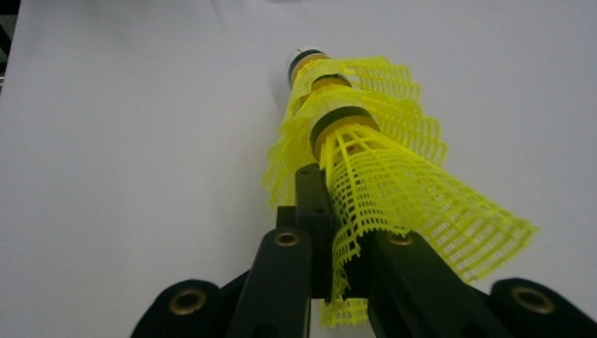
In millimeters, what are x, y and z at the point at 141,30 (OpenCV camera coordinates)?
(-102, -92, 199)

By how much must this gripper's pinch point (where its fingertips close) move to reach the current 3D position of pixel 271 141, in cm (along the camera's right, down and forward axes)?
(-2.3, -2.3, 5.0)

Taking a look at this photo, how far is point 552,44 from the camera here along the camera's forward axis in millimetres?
243

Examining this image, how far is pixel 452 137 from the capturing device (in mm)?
177

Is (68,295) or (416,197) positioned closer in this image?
(416,197)

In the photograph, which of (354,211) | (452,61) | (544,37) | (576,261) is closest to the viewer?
(354,211)

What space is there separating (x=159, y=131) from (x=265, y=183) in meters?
0.065

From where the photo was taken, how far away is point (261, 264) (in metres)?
0.064

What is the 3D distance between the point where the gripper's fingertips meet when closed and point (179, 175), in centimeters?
7.3

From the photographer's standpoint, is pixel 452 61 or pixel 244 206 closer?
pixel 244 206

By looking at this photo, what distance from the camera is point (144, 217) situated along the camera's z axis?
133mm

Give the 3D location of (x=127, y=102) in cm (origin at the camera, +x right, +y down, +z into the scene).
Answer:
(-9.3, -3.7, 16.6)

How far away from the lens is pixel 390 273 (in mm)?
64

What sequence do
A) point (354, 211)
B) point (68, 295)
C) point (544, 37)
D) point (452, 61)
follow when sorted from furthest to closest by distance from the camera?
point (544, 37)
point (452, 61)
point (68, 295)
point (354, 211)

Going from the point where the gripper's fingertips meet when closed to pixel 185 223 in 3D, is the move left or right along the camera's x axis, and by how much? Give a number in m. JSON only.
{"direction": "left", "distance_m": 0.058}

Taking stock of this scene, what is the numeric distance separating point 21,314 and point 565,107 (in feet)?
1.008

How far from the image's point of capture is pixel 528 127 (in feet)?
0.619

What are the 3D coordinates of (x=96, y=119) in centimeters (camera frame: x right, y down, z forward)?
(-10.4, -2.6, 15.7)

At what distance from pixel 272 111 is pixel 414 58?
4.51 inches

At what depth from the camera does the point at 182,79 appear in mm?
179

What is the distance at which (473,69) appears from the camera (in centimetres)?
21.5

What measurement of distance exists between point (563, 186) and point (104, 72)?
0.870ft

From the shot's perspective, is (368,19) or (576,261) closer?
(576,261)

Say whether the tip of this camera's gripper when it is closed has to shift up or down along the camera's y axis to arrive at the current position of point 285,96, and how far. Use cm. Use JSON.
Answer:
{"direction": "up", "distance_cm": 5.2}

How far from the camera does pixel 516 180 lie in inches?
6.47

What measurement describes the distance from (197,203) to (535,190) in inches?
6.86

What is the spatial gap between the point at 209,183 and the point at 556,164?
0.634 ft
